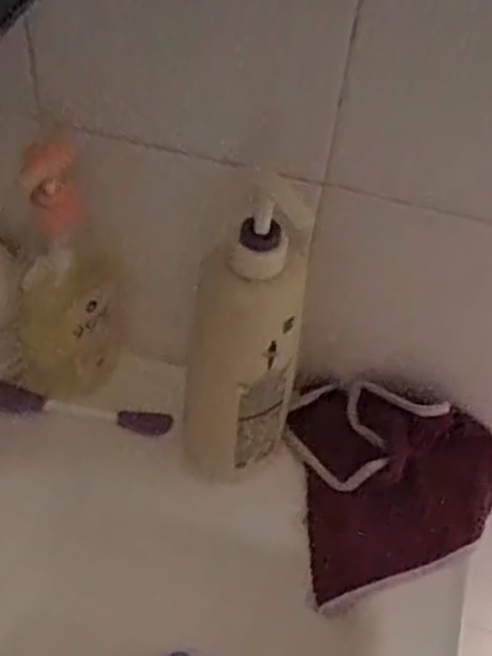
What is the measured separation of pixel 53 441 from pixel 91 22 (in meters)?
0.307

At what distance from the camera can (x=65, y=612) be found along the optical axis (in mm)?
583

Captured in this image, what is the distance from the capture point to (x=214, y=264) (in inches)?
18.09

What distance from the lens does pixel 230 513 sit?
602 millimetres

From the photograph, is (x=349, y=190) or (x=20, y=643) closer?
(x=349, y=190)

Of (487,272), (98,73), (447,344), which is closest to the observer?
(98,73)

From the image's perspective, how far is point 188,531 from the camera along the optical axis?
0.601 m

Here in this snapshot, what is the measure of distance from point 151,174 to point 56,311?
0.134 metres

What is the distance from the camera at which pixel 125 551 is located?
0.598m

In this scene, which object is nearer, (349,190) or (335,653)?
(349,190)

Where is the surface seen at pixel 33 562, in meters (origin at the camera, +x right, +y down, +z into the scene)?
(-0.170, 0.188, 0.584)

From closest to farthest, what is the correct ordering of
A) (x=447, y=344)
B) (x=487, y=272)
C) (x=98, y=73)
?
(x=98, y=73) < (x=487, y=272) < (x=447, y=344)

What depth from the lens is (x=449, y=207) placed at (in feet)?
1.671

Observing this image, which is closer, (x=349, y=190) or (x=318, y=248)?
(x=349, y=190)

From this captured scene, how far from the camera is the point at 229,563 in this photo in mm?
602

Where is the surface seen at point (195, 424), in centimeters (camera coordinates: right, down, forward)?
(-4.1, 7.8, 60.4)

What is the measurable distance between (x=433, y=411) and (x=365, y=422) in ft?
0.180

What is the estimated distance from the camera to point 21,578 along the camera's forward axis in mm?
580

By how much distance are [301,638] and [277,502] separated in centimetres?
11.4

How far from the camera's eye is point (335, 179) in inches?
20.16

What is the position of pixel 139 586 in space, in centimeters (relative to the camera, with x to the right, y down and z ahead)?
(-8.7, 21.2, 59.6)

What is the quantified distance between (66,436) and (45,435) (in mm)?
17

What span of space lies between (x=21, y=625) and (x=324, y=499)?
26.0cm
